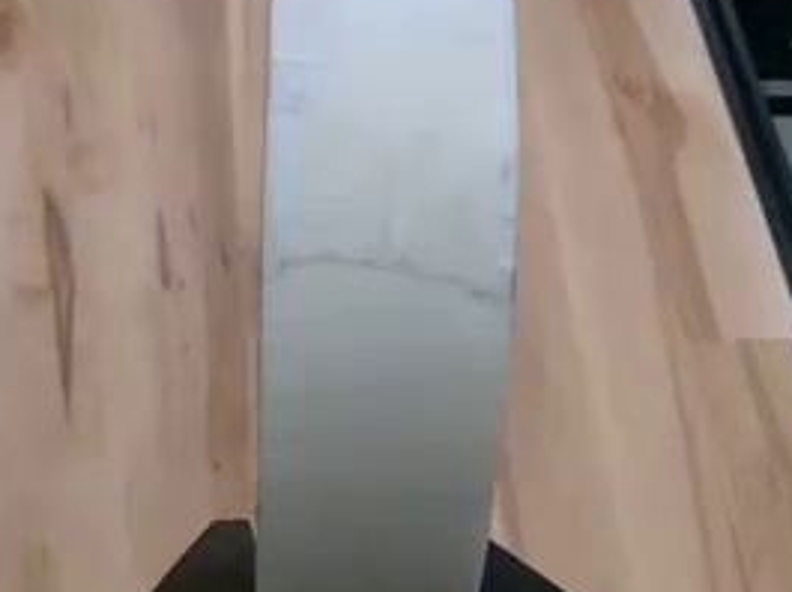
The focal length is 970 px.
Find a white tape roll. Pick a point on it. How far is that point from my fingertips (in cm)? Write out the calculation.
Where the fingertips would meet: at (355, 577), depth: about 11.0 cm
White tape roll: at (393, 7), depth: about 7.2 cm
Ahead = object depth - fingertip depth = 7.2 - 11.0 = -3.8 cm
Right of the fingertips: about -0.1 cm
Down from the fingertips: about -4.9 cm
Total distance = sqrt(ahead^2 + right^2 + down^2) = sqrt((-3.8)^2 + (-0.1)^2 + (-4.9)^2) = 6.2 cm
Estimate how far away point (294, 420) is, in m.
0.072
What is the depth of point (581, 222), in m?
0.407
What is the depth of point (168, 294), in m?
0.374
